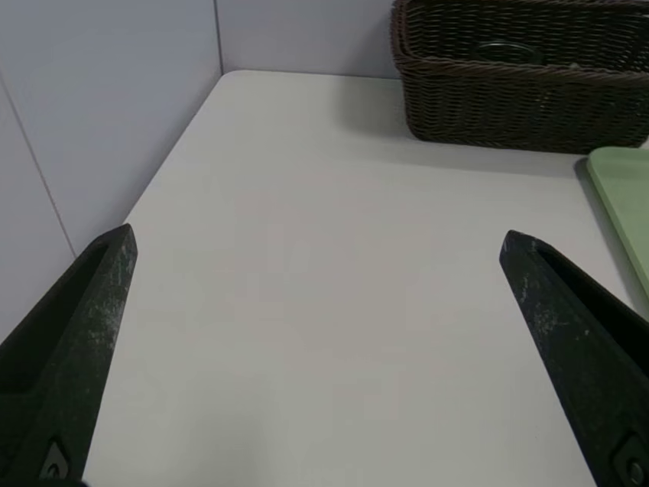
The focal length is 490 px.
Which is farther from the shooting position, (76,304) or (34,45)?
(34,45)

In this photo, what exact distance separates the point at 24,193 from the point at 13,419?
303 millimetres

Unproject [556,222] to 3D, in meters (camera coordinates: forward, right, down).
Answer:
(0.446, 0.200, -0.018)

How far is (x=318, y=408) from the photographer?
0.300 meters

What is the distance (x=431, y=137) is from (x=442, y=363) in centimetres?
28.6

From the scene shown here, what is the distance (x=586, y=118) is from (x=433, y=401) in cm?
33.9

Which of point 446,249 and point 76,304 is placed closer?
point 76,304

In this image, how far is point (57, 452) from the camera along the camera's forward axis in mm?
71

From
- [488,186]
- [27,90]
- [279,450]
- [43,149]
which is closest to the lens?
[279,450]

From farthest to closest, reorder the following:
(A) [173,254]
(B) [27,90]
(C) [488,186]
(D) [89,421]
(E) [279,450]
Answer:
(C) [488,186]
(A) [173,254]
(B) [27,90]
(E) [279,450]
(D) [89,421]

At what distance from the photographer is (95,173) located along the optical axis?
40.0 cm

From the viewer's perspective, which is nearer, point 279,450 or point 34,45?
point 279,450

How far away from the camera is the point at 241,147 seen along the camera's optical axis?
1.739 feet

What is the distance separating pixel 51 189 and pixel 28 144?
3.9cm

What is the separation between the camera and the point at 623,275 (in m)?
0.398

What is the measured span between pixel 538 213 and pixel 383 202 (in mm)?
137

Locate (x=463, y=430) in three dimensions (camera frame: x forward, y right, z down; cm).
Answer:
(29.4, 8.1, 11.0)

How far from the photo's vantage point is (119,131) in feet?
1.420

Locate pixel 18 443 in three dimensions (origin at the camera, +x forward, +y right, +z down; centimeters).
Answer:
(6.1, -4.0, 2.7)

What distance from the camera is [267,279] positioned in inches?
15.02

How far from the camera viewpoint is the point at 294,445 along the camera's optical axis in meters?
0.282

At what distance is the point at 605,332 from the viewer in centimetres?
9.0

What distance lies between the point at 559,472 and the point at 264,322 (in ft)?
0.655
